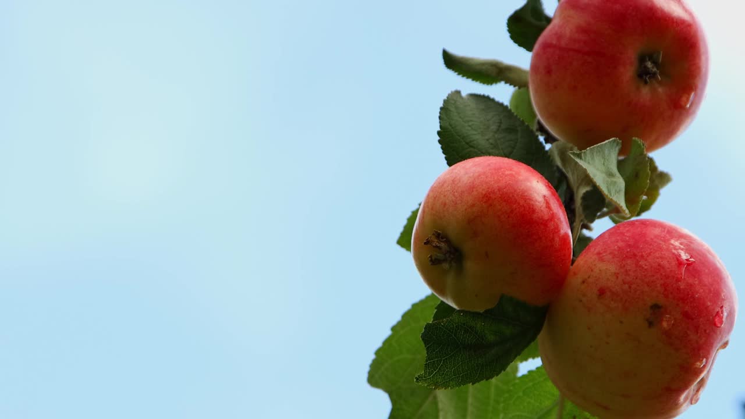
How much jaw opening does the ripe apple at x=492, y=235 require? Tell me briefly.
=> 2.4 inches or so.
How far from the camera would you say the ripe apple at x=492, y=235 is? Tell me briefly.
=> 16.9 inches.
